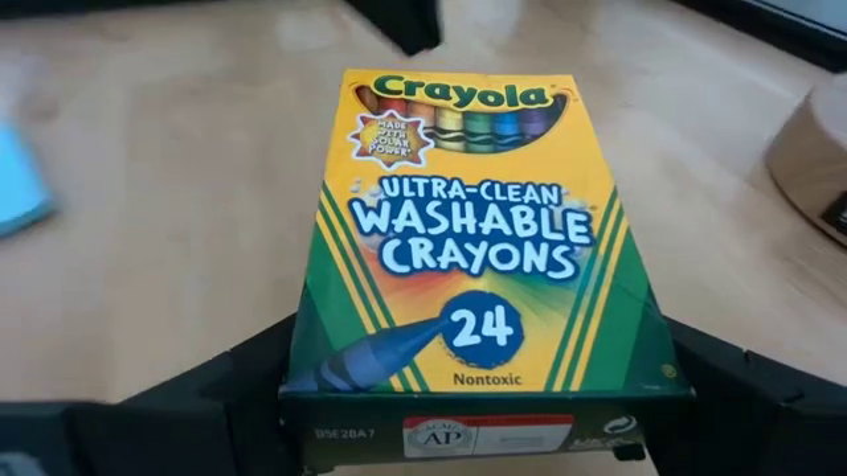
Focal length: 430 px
The distance from the fingertips to the small blue eraser at pixel (24,196) is 8 inches.
In this image, the depth of the yellow-green crayon box at pixel (483,349) is roughly 3 inches.
